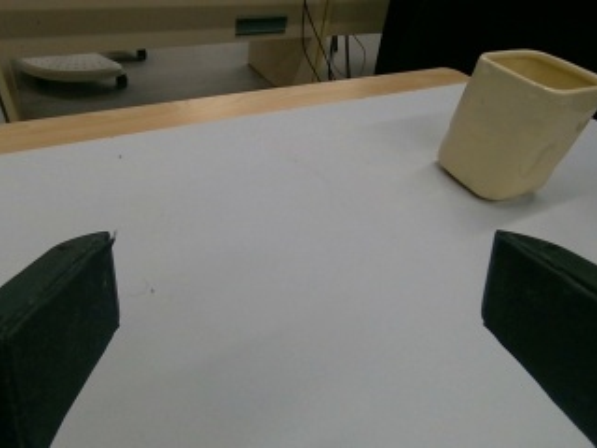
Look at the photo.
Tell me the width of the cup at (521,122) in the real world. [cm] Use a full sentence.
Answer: A gripper closing on the cup at (521,122) needs an opening of about 9.6 cm.
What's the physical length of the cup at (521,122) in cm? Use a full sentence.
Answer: At its longest, the cup at (521,122) measures roughly 13.6 cm.
